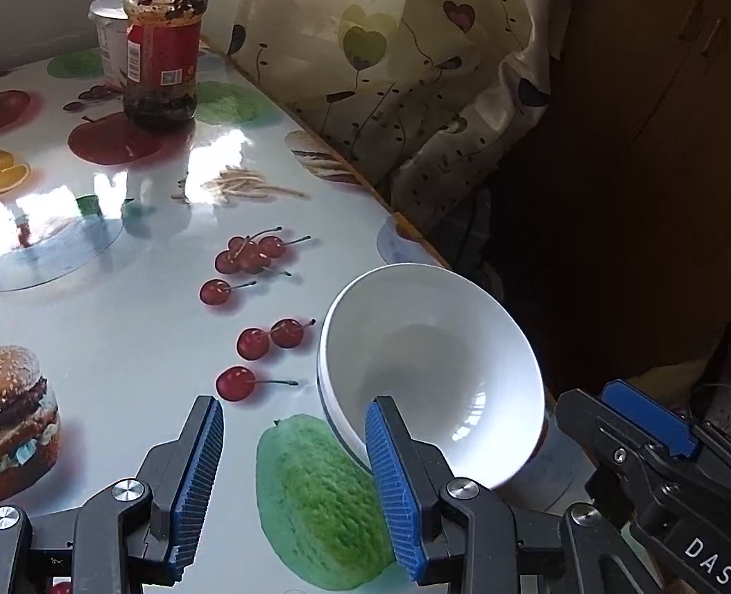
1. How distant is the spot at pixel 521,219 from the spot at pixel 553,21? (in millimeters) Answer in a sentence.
The Euclidean distance from the spot at pixel 553,21 to the spot at pixel 521,219 measures 443 mm.
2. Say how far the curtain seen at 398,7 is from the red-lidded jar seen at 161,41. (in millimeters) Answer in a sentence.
A straight line from the curtain seen at 398,7 to the red-lidded jar seen at 161,41 would be 264 mm long.
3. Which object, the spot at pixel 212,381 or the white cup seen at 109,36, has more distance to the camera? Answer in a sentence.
Ranking the spot at pixel 212,381 and the white cup seen at 109,36 by depth, the farther comes out as the white cup seen at 109,36.
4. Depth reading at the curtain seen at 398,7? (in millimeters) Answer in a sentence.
By my estimate, the curtain seen at 398,7 is 385 mm from the camera.
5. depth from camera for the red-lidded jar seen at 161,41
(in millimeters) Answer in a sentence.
In this image, the depth of the red-lidded jar seen at 161,41 is roughly 245 mm.
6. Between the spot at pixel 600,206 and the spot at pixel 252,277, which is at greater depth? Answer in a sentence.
Between the spot at pixel 600,206 and the spot at pixel 252,277, the more distant from the lens is the spot at pixel 600,206.
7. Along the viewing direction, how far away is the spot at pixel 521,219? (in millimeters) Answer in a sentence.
By my estimate, the spot at pixel 521,219 is 904 mm from the camera.
